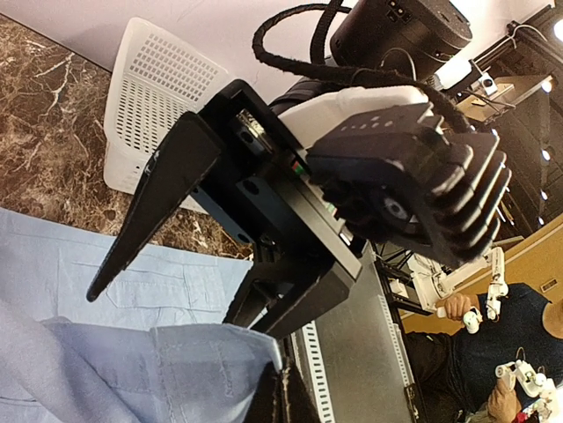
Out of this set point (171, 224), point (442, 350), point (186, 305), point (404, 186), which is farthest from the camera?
point (442, 350)

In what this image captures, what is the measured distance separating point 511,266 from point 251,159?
2002mm

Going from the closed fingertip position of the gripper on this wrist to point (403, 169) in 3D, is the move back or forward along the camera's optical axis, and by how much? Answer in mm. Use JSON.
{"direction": "back", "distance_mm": 36}

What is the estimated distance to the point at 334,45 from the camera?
0.471 feet

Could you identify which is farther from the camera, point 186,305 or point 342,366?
point 342,366

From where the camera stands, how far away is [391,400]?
1.795ft

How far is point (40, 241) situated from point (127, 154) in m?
0.130

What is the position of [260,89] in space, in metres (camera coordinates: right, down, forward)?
(-0.028, -0.271, 0.627)

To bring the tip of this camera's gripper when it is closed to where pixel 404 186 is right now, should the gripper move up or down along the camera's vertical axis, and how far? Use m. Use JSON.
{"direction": "up", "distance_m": 0.060}

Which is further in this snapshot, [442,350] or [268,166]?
[442,350]

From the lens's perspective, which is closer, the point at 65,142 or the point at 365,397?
the point at 65,142

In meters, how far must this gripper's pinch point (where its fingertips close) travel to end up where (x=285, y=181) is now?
0.072

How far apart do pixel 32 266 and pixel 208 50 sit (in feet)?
1.641

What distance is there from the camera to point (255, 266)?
172mm

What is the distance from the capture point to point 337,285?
13.0 cm

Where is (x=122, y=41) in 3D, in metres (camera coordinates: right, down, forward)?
(-0.218, -0.247, 0.351)

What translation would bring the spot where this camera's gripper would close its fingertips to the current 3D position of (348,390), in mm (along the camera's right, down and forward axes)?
(131, 263, 372)

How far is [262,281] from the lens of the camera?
15.7 cm

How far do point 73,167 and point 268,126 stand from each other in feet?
1.038

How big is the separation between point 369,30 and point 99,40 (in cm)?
55.9

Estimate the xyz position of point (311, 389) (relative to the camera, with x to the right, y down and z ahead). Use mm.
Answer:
(58, 269, 407)

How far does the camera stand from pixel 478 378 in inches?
27.72

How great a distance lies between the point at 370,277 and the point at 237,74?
2.048ft

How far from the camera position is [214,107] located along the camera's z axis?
0.116 meters

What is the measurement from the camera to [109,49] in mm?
466

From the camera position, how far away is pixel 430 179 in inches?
2.12

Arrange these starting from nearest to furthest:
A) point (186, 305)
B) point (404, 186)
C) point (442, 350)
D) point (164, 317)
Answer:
point (404, 186), point (164, 317), point (186, 305), point (442, 350)
